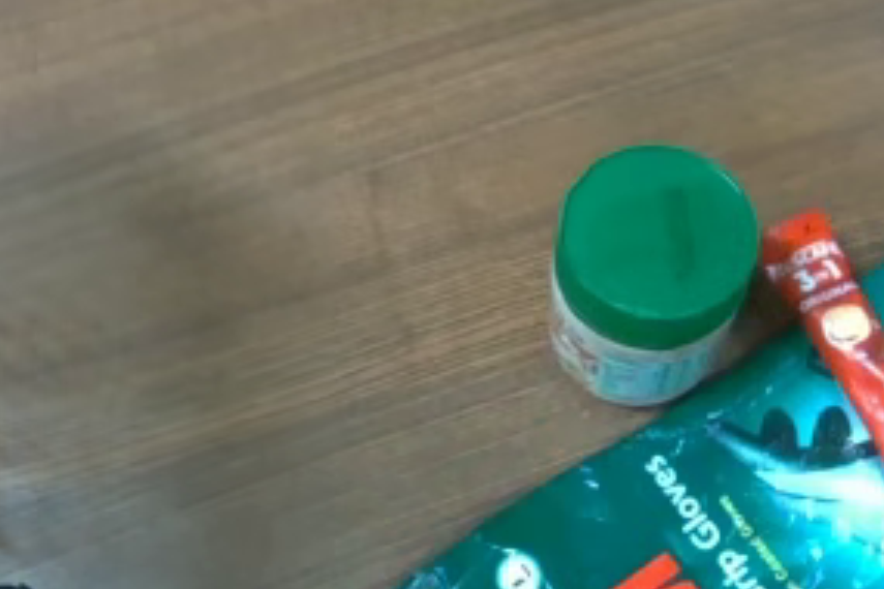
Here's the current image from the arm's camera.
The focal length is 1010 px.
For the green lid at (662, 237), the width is 0.064 metres.
